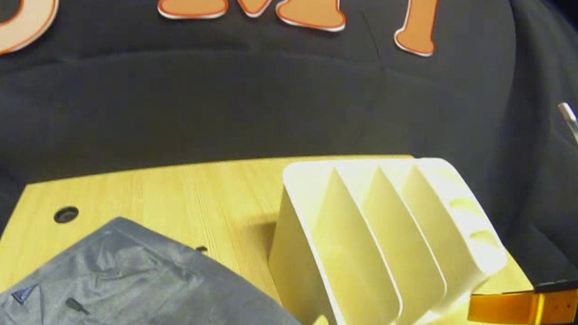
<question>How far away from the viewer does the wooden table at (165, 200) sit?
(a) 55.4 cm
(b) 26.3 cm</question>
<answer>a</answer>
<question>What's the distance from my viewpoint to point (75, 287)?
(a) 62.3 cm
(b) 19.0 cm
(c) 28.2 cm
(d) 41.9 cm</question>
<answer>c</answer>
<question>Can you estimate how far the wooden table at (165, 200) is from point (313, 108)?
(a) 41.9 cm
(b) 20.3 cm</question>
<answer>a</answer>
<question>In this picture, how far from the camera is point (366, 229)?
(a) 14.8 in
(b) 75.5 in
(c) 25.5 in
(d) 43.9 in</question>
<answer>a</answer>
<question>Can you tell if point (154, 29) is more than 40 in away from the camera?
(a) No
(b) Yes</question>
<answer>a</answer>
